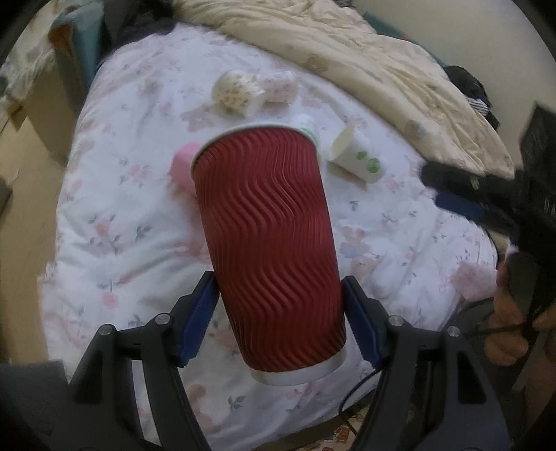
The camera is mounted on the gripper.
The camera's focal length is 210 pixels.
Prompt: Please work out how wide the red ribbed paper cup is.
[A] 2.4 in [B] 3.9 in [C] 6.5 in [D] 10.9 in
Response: A

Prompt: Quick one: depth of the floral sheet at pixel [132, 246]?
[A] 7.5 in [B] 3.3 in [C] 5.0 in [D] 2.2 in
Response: A

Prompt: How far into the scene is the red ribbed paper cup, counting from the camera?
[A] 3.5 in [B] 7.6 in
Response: A

